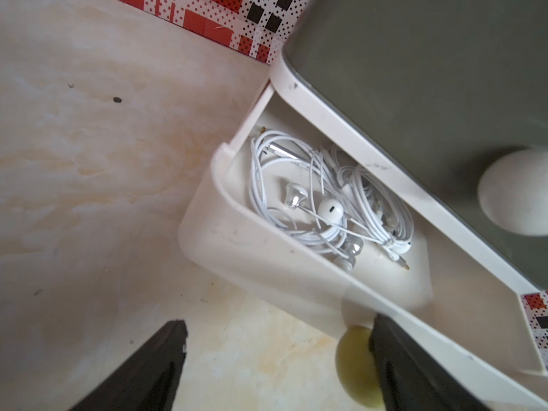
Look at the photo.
If I'm the end effector, what's the offset to the white knob at (538, 190) from my fingertips? Answer in a sentence. Answer: The fingertips will meet the white knob at (538, 190) after a gripper-frame move of 3 inches right, 2 inches up and 0 inches forward.
